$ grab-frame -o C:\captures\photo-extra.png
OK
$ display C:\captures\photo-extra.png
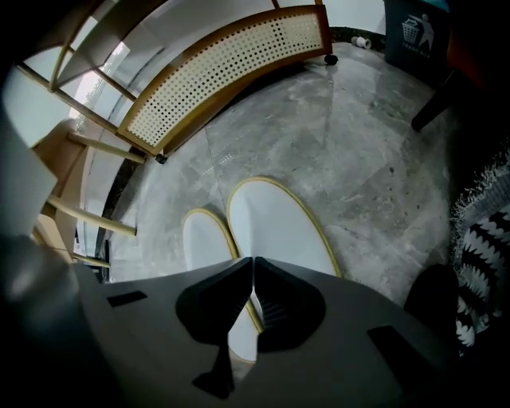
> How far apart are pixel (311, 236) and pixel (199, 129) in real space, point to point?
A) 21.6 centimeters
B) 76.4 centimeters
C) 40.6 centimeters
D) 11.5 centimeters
C)
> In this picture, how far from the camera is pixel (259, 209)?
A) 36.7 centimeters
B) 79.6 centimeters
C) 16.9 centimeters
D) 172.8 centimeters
C)
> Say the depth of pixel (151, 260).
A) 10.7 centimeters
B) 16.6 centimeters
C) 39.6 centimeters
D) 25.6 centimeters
D)
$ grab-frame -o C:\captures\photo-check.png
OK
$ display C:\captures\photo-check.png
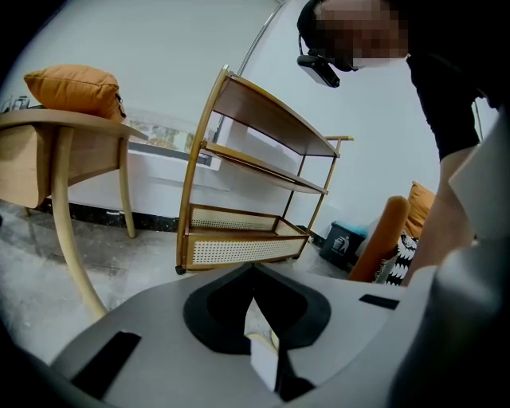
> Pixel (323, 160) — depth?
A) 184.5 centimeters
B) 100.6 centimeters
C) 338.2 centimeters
B)
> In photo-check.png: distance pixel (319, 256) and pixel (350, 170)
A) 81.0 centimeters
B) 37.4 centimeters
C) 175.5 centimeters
A)
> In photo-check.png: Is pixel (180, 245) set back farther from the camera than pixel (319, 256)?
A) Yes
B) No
B)
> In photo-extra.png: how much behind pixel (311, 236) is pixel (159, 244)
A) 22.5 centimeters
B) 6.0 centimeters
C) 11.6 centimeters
C)
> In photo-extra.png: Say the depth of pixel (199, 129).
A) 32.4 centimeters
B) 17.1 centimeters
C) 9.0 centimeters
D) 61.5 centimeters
A)
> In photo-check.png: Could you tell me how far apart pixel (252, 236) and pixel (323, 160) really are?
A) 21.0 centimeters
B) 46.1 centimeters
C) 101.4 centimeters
C)
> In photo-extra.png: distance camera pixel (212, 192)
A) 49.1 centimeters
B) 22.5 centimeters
B)
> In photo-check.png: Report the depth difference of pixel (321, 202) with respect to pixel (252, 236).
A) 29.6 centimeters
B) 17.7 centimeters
B)
